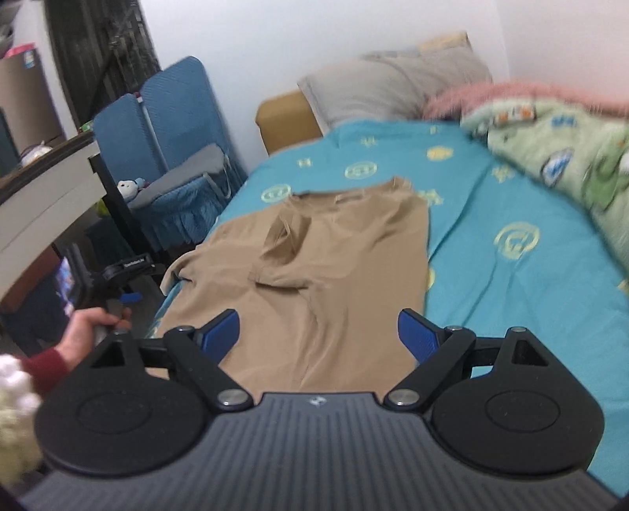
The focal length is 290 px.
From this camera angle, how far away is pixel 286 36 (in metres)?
0.931

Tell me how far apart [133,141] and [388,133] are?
1.201 meters

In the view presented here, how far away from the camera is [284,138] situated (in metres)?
1.022

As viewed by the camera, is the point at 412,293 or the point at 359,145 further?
the point at 359,145

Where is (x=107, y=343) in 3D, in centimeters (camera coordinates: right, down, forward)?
(-6.3, 3.0, 6.7)

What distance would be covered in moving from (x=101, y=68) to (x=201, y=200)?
1185 mm

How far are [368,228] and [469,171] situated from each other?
0.949 ft

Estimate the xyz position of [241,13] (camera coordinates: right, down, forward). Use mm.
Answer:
(-318, -939, 877)

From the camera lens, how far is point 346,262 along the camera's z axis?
0.358m

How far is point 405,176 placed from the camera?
55.8 cm

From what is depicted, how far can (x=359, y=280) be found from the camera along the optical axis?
0.330 meters

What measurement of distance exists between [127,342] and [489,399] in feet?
0.308

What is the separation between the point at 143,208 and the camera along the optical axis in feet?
3.081

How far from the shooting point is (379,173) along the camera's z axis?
59.2cm

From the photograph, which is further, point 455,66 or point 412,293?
point 455,66

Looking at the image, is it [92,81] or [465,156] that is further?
[92,81]

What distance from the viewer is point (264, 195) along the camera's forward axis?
660 millimetres

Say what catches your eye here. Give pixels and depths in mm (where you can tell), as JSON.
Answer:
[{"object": "green fleece blanket", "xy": [569, 157]}, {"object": "teal bed sheet", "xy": [511, 275], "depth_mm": 298}, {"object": "grey pillow", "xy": [393, 87], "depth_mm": 819}]
